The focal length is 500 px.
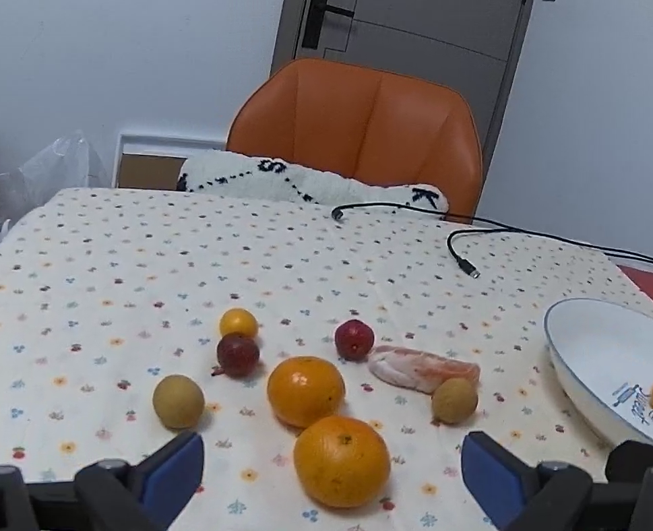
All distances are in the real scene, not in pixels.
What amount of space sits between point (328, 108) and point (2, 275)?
0.742 meters

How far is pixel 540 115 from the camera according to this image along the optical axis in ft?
5.181

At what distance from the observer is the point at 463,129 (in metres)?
0.895

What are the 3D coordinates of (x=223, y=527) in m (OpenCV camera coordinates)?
(-0.044, 0.109, 0.187)

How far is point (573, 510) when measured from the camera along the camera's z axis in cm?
7.3

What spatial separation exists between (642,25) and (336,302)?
4.370ft

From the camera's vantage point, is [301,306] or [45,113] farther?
[45,113]

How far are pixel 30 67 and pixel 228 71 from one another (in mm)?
726

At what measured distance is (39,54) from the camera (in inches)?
56.76

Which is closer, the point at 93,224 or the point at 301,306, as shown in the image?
the point at 301,306

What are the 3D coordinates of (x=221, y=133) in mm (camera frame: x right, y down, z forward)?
(-369, -472, 1707)

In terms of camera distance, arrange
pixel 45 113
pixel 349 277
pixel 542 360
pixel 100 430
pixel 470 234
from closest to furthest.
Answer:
pixel 100 430 → pixel 542 360 → pixel 349 277 → pixel 470 234 → pixel 45 113

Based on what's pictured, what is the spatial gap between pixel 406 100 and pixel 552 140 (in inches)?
32.57

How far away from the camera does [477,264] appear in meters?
0.518

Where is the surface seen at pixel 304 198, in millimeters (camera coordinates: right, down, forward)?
(-38, -116, 862)

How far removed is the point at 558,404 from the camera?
31.1 cm

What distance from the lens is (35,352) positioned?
0.260 metres

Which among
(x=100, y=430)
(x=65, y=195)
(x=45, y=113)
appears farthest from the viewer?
(x=45, y=113)

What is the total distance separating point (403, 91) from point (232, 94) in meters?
0.883

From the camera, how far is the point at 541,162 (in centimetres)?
157.0

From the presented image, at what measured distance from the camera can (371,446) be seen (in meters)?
0.204

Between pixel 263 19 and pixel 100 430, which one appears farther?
pixel 263 19

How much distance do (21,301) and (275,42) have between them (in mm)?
1517
